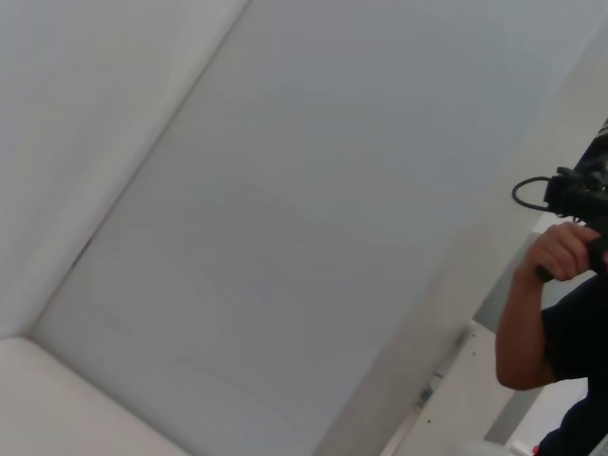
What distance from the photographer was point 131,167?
710 millimetres

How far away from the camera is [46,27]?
16.72 inches

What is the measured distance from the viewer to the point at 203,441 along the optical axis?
713mm

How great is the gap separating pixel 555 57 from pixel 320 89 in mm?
271

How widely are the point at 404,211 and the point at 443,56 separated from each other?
18.7 cm

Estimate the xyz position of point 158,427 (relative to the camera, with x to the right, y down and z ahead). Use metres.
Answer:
(-0.172, 0.242, 0.718)

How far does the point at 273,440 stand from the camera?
0.703 meters

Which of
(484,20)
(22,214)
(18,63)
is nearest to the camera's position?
(18,63)

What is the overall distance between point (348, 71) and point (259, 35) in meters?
0.116

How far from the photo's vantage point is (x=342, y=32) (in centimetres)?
69.7

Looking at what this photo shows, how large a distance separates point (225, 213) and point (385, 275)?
20.8cm

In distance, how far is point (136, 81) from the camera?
595 mm

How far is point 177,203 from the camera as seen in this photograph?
28.17 inches

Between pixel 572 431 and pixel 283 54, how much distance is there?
2.020 feet

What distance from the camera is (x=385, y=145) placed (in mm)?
691

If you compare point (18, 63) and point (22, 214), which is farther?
point (22, 214)

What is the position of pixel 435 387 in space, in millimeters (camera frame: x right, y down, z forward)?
(315, 358, 1330)

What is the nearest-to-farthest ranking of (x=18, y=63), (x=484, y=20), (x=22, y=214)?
(x=18, y=63), (x=22, y=214), (x=484, y=20)

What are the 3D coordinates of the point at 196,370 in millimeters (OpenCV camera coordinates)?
(-125, 173, 714)

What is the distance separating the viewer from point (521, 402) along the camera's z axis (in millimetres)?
1627

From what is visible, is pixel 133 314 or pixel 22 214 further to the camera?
pixel 133 314

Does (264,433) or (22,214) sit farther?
(264,433)

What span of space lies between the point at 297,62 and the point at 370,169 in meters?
0.158
